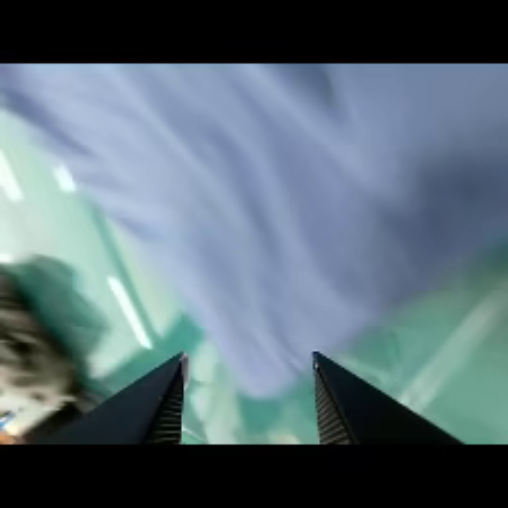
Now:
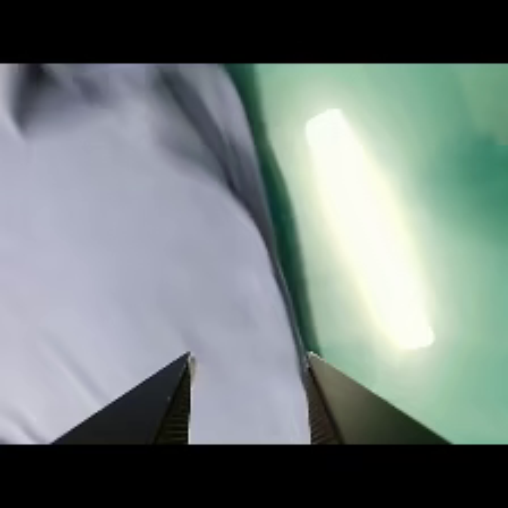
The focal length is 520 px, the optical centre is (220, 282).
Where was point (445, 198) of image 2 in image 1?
out of view
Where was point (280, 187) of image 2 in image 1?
out of view
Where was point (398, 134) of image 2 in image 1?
out of view
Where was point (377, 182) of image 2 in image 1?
out of view
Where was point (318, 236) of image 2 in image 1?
out of view
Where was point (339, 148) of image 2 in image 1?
out of view
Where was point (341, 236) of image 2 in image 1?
out of view
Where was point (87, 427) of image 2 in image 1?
on the gripper
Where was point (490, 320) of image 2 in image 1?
out of view
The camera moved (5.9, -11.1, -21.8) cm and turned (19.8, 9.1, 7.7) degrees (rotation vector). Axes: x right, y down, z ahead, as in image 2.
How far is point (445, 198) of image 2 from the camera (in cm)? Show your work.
Same point in image 1: out of view, so can't triangulate
Estimated depth ~ 22.3 cm
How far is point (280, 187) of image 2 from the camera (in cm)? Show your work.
Same point in image 1: out of view, so can't triangulate
Estimated depth ~ 26.1 cm
